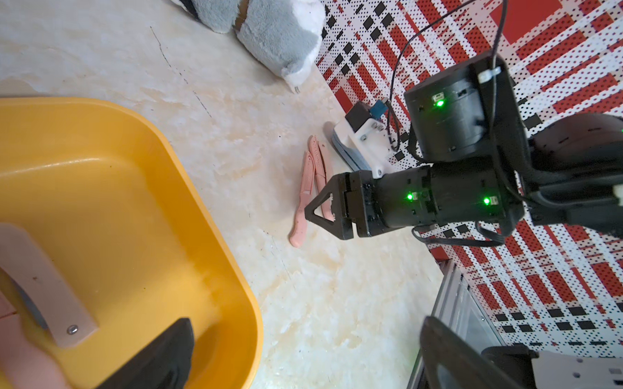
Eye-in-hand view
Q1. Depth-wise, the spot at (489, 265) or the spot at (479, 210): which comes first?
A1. Closer: the spot at (479, 210)

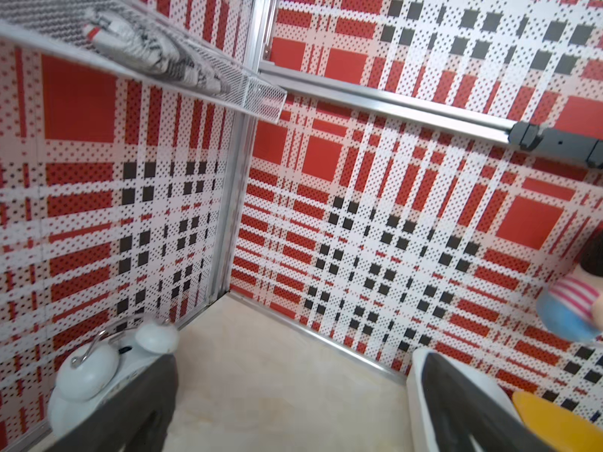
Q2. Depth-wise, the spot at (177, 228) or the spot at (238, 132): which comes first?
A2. Closer: the spot at (177, 228)

